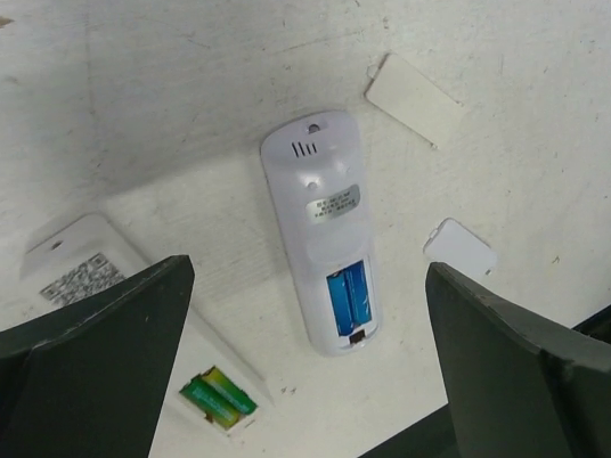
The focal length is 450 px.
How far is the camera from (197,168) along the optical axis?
18.9cm

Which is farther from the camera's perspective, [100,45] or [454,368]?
[100,45]

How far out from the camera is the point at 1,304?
0.596 feet

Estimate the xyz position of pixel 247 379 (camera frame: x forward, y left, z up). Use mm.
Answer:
(233, 29, -77)

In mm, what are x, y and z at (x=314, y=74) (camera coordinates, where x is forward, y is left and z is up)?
(191, -4, 66)

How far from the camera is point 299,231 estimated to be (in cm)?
20.7

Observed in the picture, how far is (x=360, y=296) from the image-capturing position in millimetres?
239

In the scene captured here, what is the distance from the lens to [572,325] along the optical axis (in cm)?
41.9

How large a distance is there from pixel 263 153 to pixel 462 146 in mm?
120

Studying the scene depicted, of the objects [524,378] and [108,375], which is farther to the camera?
[108,375]

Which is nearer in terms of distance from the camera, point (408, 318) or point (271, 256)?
point (271, 256)

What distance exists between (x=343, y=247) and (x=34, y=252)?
0.129m

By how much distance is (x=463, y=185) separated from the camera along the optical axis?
263 millimetres

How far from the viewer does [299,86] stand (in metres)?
0.191

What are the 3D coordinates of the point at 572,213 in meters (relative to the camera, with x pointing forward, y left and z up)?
(0.329, -0.202, 0.012)

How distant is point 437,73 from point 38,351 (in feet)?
0.668

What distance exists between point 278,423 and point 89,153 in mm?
208

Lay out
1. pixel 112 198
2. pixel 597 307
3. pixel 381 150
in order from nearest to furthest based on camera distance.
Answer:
1. pixel 112 198
2. pixel 381 150
3. pixel 597 307

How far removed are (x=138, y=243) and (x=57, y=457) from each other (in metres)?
0.121

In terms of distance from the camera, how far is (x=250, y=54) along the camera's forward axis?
0.176 metres

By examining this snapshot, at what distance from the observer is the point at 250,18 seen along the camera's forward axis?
0.170 metres

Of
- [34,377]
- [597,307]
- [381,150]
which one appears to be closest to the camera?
[34,377]

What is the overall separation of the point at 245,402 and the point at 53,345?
0.177 m
